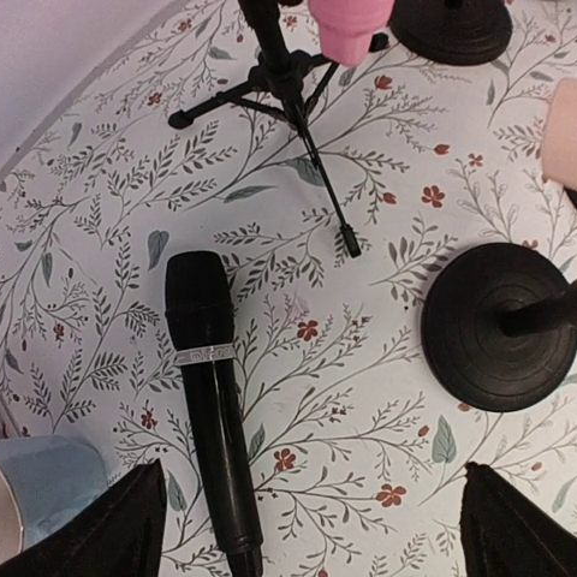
Suppose the gripper picks items starting from the bottom of the frame and working up. Which of the light blue cup at (13, 489) or the black microphone at (197, 295) does it pick first?
A) the light blue cup B) the black microphone
A)
Seen from the camera, to align the gripper with the black microphone at (197, 295), should I move the black microphone at (197, 295) right or left?
A) left B) right
B)
For someone standing opposite the camera and facing it, is the black microphone at (197, 295) to their left or right of the light blue cup at (13, 489)?
A) left B) right
A)
After applying np.flipud to the image, which would appear higher, the light blue cup at (13, 489) or the black microphone at (197, 295)?
A) the light blue cup B) the black microphone
A)
